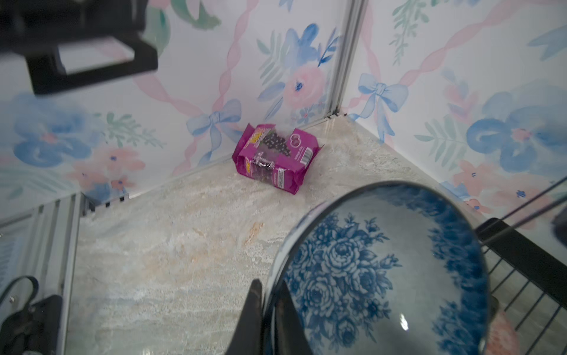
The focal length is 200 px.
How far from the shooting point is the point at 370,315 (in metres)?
0.120

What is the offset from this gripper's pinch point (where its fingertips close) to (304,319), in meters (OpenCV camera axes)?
(0.017, 0.019, 0.011)

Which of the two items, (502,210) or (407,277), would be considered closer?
(407,277)

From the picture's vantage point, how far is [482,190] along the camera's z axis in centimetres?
39.9

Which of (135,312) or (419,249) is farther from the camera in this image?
(135,312)

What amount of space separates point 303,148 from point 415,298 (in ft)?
1.124

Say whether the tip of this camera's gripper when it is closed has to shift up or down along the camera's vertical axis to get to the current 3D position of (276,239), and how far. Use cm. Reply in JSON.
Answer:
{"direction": "down", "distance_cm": 5.7}

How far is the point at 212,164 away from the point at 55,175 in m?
0.303

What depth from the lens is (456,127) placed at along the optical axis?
40.4cm

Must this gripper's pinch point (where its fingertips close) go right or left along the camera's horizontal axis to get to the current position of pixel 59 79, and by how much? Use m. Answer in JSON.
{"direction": "left", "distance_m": 0.139}

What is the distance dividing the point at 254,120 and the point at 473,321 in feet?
1.717

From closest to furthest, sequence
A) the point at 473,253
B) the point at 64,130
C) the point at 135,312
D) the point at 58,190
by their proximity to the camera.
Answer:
the point at 473,253, the point at 135,312, the point at 64,130, the point at 58,190

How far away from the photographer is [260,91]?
50.7 centimetres

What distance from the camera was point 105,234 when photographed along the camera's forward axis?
38.6 centimetres

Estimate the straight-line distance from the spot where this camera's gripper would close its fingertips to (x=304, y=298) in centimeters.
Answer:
2.4

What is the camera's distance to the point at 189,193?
44.3 cm

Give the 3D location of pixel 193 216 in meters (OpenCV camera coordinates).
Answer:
(-0.158, 0.074, 0.407)

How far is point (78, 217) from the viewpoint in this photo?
405 millimetres

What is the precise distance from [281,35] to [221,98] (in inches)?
7.38

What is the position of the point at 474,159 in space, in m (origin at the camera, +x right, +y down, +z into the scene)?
(0.405, -0.033, 0.395)

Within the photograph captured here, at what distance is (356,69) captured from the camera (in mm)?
558

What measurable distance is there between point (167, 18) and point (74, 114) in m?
0.227

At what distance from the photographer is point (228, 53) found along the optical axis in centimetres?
41.2

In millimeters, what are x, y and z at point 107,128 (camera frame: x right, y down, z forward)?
(-321, -90, 390)

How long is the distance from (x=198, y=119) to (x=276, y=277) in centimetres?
45.9

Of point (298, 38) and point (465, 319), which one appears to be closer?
point (465, 319)

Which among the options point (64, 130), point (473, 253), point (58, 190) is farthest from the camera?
point (58, 190)
